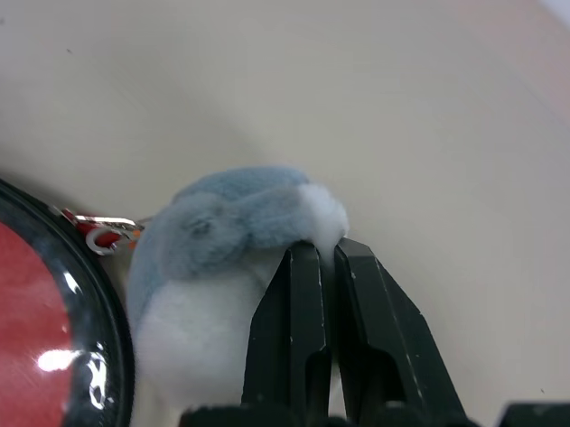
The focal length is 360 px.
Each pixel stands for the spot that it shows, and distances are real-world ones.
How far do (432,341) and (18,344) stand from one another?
154mm

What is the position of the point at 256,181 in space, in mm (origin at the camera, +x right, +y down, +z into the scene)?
(-8, -9, 104)

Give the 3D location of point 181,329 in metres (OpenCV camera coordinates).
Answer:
(-0.025, 0.028, 0.085)

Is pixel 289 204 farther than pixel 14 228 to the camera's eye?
No

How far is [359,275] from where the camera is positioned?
7.3cm

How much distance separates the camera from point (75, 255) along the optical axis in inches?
5.80

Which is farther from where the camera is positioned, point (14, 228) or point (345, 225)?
point (14, 228)

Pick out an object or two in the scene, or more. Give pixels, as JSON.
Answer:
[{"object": "small metal ring", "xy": [93, 236]}]

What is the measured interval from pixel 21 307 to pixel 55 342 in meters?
0.02

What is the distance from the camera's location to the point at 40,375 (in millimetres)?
132

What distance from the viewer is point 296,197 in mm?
91

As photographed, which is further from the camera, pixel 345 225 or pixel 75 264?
pixel 75 264

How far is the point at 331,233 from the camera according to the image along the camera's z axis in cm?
8.7

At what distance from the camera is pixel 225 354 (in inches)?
3.31

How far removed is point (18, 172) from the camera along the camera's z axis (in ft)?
0.51

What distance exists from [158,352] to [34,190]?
116 mm

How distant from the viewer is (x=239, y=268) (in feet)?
0.28
